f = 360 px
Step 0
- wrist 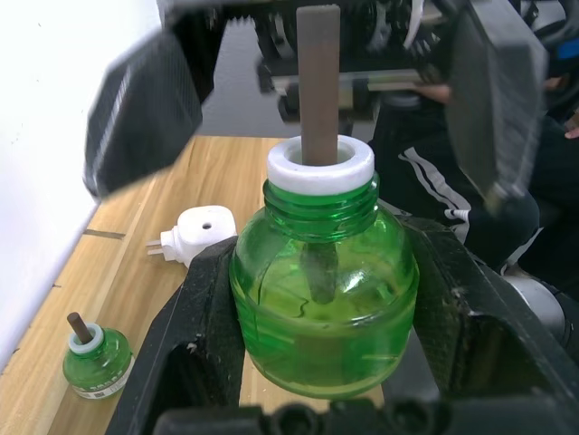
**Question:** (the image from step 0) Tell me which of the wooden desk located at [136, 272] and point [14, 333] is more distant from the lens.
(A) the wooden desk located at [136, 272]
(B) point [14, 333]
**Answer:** (A) the wooden desk located at [136, 272]

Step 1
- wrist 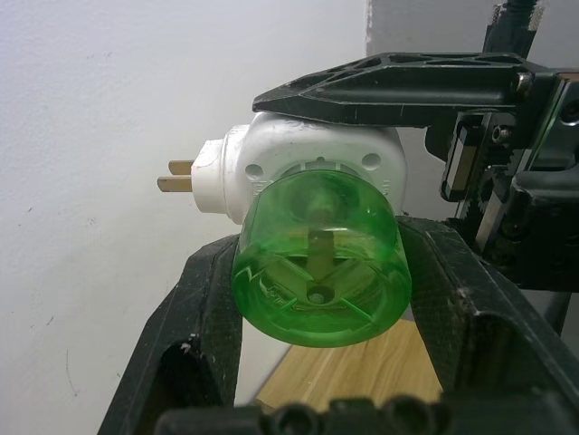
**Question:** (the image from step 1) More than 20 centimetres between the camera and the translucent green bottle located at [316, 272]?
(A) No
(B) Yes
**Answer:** (A) No

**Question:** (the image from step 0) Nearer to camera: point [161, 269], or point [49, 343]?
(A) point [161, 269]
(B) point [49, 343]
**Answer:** (B) point [49, 343]

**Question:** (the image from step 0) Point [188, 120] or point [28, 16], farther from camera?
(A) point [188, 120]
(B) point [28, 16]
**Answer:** (B) point [28, 16]

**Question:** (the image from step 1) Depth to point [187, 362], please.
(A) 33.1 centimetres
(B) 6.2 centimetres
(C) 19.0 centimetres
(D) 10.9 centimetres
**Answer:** (B) 6.2 centimetres

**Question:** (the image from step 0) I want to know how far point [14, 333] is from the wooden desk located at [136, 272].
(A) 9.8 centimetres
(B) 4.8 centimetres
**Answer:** (A) 9.8 centimetres

